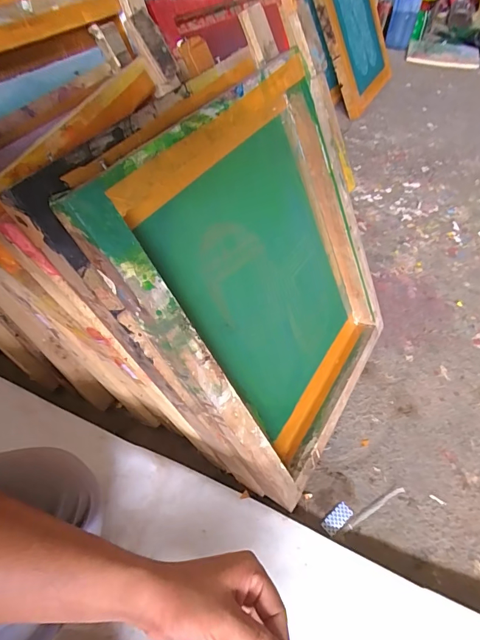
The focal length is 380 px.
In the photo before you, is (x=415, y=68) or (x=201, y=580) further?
(x=415, y=68)

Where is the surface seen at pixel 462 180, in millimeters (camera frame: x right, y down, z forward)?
(569, -355, 962)

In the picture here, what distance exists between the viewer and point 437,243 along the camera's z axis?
83.5 cm

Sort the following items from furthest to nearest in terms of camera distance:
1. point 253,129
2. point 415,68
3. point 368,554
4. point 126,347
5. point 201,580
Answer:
point 415,68 > point 368,554 > point 253,129 > point 126,347 > point 201,580

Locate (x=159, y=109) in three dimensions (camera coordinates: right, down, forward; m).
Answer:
(-0.079, -0.206, 0.373)

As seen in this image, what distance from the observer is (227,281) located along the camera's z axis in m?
0.454

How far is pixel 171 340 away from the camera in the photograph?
35.4cm

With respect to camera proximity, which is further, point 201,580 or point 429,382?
point 429,382

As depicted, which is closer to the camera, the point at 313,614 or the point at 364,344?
the point at 313,614

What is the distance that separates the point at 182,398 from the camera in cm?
41.6

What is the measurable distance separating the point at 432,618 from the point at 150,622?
0.334 meters

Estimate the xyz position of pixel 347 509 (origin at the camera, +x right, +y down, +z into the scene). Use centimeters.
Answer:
(14.7, 26.0, 52.9)

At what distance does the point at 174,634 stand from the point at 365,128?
1.245m

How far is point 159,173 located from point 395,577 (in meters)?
0.528

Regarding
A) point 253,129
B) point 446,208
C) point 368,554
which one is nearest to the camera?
point 253,129

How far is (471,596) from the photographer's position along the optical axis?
0.459 metres

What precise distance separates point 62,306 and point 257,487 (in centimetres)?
34.4

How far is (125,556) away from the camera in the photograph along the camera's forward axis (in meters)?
0.341

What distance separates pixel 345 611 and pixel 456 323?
508 mm

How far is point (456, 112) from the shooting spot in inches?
46.79

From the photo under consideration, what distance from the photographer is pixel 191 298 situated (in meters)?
0.428

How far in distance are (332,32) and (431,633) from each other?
128.4 cm

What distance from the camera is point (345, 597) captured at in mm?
459
